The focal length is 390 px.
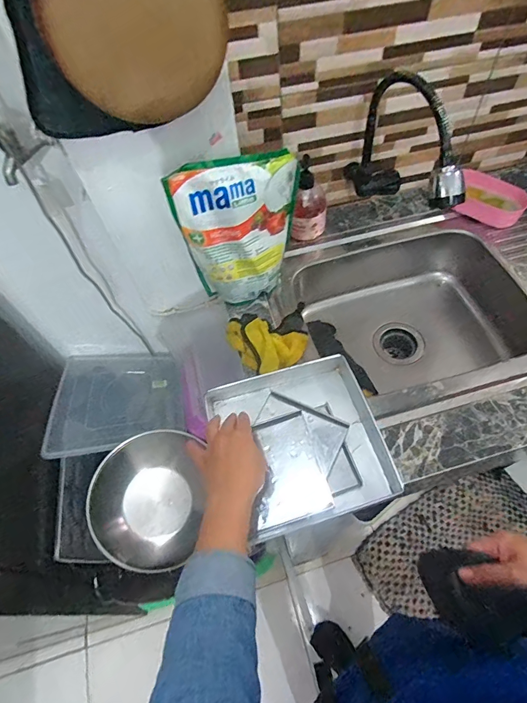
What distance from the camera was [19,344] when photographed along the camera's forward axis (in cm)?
84.0

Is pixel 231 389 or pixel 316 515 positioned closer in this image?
pixel 316 515

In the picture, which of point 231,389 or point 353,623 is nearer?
point 231,389

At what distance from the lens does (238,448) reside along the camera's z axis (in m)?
0.466

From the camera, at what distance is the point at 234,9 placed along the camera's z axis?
1.812 ft

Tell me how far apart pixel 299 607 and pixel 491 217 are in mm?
1135

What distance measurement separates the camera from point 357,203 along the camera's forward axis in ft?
2.835

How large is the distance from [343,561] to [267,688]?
0.373m

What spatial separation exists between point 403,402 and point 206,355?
44.6cm

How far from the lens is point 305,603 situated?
112.7 cm

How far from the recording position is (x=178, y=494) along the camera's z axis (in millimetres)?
703

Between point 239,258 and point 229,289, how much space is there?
0.236ft

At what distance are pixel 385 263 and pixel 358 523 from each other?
0.808m

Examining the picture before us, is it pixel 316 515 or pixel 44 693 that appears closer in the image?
pixel 316 515

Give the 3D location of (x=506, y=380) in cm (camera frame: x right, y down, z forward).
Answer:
(41.0, 4.9, 64.1)

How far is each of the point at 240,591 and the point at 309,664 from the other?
96.0 cm

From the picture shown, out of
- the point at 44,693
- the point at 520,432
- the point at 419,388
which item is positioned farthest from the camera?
the point at 44,693

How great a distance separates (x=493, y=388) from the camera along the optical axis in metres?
0.632

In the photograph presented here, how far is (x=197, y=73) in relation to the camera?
48.6cm

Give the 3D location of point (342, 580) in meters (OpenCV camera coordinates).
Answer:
(0.239, 0.688, 1.156)

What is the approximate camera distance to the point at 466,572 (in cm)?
39.3

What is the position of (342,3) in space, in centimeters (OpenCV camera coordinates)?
(11.6, -50.5, 57.2)

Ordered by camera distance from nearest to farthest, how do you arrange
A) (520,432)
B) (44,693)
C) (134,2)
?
(134,2)
(520,432)
(44,693)
